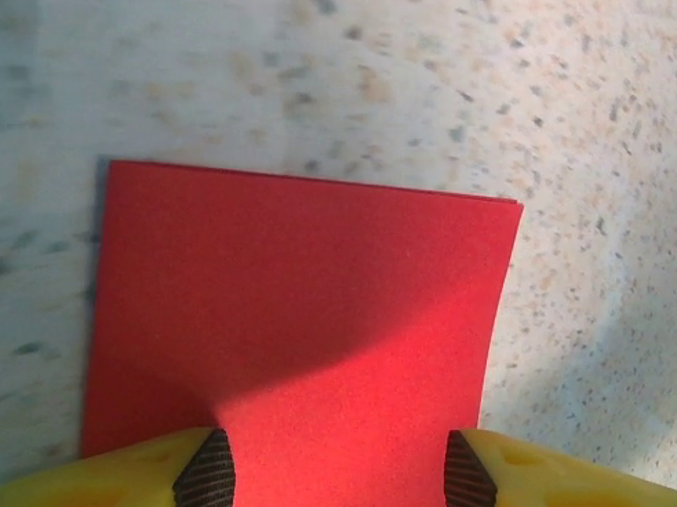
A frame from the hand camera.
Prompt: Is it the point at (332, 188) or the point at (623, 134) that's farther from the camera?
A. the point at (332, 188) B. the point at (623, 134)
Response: B

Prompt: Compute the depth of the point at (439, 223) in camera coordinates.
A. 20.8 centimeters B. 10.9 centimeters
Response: B

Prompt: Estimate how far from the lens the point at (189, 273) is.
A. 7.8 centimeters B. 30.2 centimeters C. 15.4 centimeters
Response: A

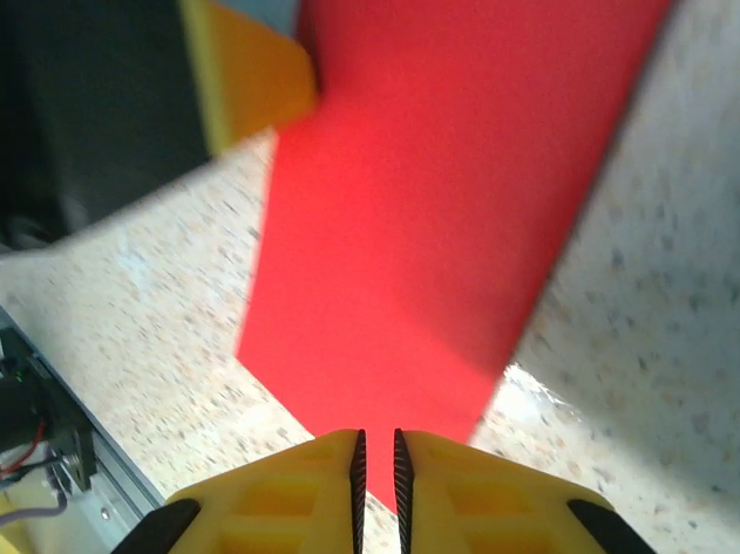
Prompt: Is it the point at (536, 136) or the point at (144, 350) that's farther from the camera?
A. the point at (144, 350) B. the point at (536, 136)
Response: A

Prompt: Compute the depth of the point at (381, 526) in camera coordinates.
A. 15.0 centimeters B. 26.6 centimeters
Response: A

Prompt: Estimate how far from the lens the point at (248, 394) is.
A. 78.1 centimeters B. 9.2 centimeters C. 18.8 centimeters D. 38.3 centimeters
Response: C

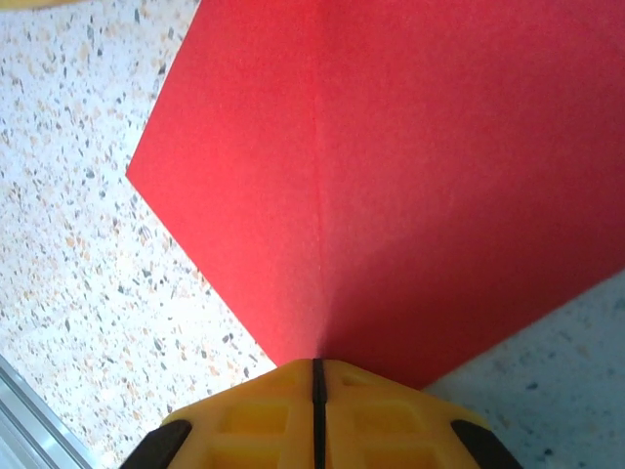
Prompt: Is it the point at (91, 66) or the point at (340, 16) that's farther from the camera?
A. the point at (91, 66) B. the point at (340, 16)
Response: A

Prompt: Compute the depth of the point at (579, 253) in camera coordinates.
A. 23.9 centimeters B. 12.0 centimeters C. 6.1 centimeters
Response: C

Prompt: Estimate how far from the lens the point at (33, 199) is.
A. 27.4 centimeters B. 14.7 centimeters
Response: B

